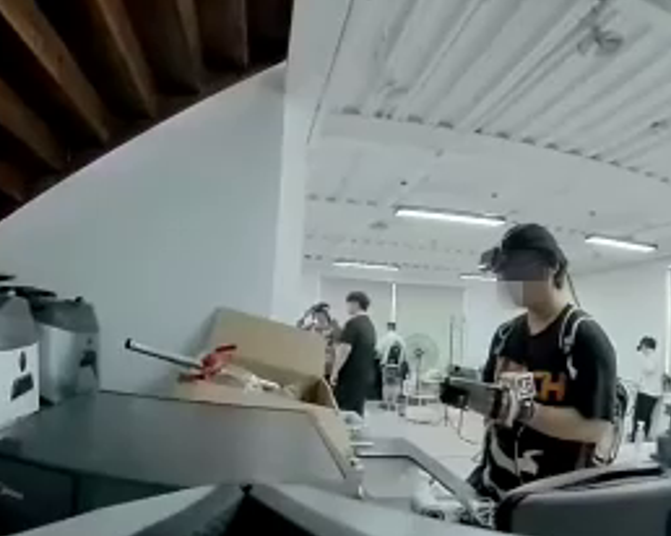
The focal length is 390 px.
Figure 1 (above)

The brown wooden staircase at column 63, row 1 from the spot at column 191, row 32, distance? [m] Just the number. 0.59
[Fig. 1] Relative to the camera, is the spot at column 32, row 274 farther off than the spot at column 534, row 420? Yep.
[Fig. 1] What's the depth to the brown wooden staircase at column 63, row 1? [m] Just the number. 1.01
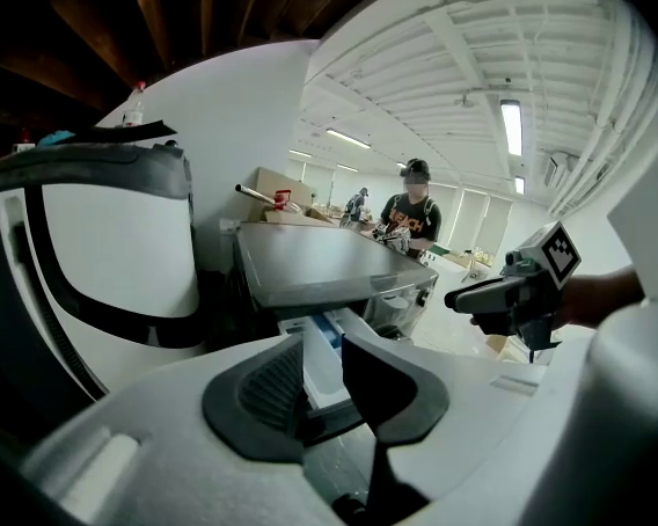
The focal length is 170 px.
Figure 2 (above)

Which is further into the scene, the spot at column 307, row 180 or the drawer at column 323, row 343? spot at column 307, row 180
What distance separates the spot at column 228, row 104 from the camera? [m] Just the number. 0.93
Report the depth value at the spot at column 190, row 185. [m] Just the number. 0.88
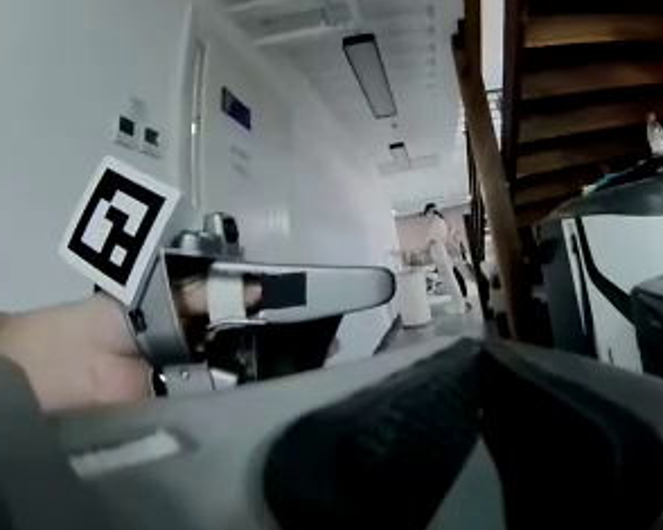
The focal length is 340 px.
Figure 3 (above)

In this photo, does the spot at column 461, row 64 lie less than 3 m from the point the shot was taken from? Yep.
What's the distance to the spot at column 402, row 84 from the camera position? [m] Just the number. 2.92
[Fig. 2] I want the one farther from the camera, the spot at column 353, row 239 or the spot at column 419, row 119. spot at column 419, row 119
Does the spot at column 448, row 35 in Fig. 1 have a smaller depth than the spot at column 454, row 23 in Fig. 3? Nope.
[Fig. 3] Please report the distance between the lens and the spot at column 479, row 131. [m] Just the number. 1.77
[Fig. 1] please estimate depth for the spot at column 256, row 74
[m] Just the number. 2.02
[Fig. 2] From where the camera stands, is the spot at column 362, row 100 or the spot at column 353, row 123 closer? spot at column 362, row 100
